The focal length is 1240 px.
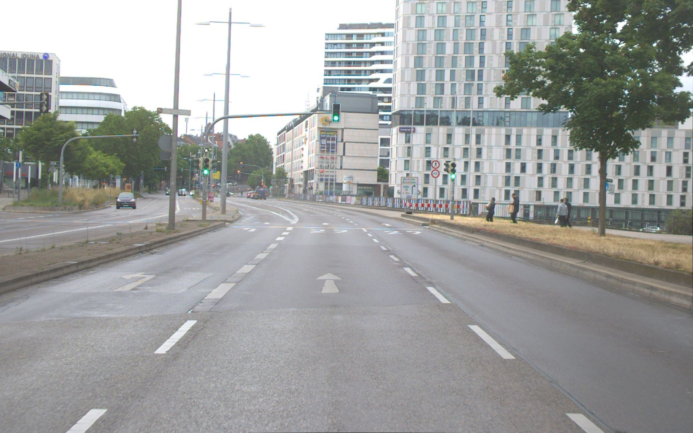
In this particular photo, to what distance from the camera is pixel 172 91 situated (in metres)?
44.3

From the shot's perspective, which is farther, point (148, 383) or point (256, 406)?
point (148, 383)

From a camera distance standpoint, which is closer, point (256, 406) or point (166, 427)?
point (166, 427)

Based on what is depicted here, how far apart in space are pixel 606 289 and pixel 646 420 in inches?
512

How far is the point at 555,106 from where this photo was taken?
1770 inches

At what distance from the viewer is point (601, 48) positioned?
139 feet

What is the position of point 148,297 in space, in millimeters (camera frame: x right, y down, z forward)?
(-2854, 1236, 18074)

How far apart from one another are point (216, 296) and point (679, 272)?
24.5ft

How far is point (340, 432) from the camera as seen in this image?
323 inches

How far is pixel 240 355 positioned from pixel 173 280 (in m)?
9.63

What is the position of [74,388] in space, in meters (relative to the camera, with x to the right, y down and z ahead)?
(-2.14, 1.39, 9.81)

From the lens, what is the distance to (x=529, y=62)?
43042 millimetres

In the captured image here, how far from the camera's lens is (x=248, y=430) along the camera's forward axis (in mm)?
8218

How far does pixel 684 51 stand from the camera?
29898mm

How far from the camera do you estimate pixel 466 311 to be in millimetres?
16668

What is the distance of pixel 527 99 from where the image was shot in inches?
1782

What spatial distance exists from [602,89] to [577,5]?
151 inches

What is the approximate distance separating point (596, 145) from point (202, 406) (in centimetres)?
3528

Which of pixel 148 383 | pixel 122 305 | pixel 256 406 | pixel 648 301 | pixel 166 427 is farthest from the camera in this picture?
pixel 648 301

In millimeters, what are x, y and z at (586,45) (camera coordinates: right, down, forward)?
(8089, -5525, 41261)

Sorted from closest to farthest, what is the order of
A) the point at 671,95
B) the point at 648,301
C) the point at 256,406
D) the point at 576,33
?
the point at 256,406 → the point at 648,301 → the point at 671,95 → the point at 576,33

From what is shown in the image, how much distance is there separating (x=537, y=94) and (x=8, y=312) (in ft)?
103
